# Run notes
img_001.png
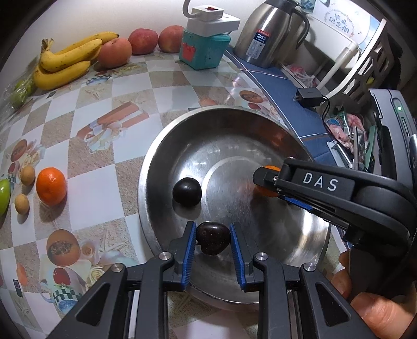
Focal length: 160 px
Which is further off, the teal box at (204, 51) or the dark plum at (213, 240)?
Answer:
the teal box
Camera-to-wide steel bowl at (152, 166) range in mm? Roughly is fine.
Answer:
135 millimeters
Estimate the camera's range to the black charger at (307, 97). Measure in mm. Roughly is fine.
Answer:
304 millimeters
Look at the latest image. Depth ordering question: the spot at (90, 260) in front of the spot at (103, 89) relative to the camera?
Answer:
yep
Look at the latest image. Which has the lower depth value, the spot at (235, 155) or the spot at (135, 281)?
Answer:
the spot at (135, 281)
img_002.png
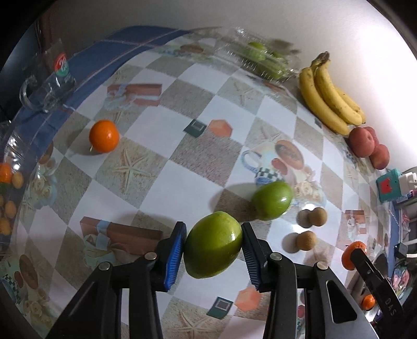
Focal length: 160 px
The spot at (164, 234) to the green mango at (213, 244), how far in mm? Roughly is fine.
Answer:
69 millimeters
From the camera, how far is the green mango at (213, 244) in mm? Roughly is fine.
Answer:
92 millimeters
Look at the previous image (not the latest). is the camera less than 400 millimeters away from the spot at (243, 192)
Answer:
yep
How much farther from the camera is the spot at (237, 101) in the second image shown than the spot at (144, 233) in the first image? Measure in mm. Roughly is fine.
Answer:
103 millimeters
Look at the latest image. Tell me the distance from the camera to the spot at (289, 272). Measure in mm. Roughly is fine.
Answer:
60 millimeters
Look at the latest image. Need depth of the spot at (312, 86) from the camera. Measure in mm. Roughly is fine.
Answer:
228 millimeters
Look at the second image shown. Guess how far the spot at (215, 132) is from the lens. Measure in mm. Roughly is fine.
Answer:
189 millimeters
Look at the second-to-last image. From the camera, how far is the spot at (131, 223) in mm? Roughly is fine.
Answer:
138 millimeters
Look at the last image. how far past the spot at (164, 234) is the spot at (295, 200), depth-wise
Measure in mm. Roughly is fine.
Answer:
42 millimeters
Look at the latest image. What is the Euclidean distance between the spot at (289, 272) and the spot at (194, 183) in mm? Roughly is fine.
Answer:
125 millimeters
